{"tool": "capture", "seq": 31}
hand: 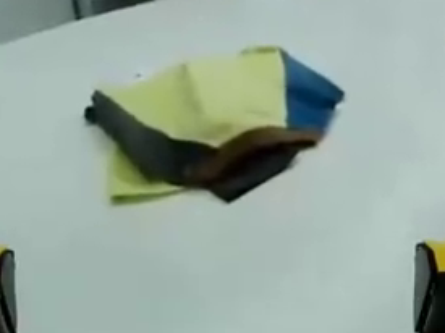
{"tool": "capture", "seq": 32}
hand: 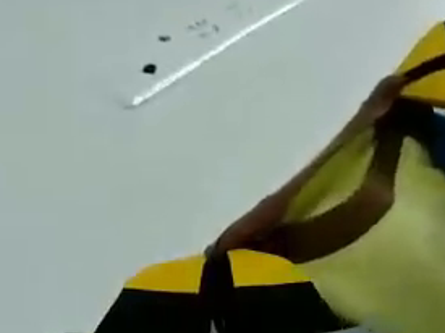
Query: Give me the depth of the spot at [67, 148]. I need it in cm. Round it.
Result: From where the picture was taken, the spot at [67, 148] is about 20 centimetres away.
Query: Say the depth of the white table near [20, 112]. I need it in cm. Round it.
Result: The camera is separated from the white table near [20, 112] by 21 centimetres.
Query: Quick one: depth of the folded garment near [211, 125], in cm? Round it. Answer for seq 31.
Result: The folded garment near [211, 125] lies at roughly 31 centimetres from the camera.
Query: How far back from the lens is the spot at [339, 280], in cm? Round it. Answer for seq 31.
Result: The range from the camera to the spot at [339, 280] is 22 centimetres.
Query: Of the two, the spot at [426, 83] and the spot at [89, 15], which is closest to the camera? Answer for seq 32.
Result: Of the spot at [426, 83] and the spot at [89, 15], the lower depth value goes to the spot at [426, 83].
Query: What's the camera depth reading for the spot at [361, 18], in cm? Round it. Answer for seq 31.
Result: Looking through the camera, the spot at [361, 18] is about 69 centimetres away.
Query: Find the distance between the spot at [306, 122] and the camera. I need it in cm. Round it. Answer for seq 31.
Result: The scene depth at the spot at [306, 122] is 36 centimetres.
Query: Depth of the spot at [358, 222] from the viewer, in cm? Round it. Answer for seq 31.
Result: The spot at [358, 222] sits 25 centimetres from the camera.
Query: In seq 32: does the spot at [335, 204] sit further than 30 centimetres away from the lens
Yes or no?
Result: no
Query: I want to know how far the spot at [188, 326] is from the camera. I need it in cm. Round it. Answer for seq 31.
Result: The spot at [188, 326] appears at a camera distance of 20 centimetres.
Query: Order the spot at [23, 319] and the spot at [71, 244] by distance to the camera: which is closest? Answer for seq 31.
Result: From the camera's viewpoint, the closer of the spot at [23, 319] and the spot at [71, 244] is the spot at [23, 319].
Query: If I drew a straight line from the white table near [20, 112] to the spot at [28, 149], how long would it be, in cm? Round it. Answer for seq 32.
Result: The real-world distance between the white table near [20, 112] and the spot at [28, 149] is approximately 4 centimetres.
